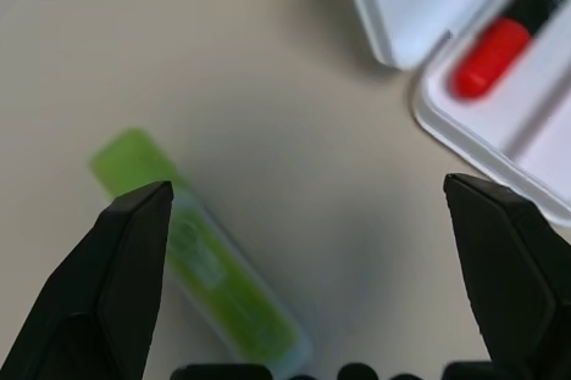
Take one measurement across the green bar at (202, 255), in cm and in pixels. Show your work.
Physical size: about 2.4 cm
Edge pixels: (175, 277), (227, 236)
Size in pixels = sqrt((227 - 175)^2 + (277 - 236)^2) = 66 px
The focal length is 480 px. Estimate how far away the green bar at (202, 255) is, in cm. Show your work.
Depth = focal length * physical size / size in pixels = 480 * 2.4 / 66 = 17.5 cm
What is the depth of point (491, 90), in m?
0.190
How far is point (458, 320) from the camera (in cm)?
17.4
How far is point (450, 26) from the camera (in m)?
0.191
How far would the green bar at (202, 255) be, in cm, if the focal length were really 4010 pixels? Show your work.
Depth = focal length * physical size / size in pixels = 4010 * 2.4 / 66 = 145.8 cm
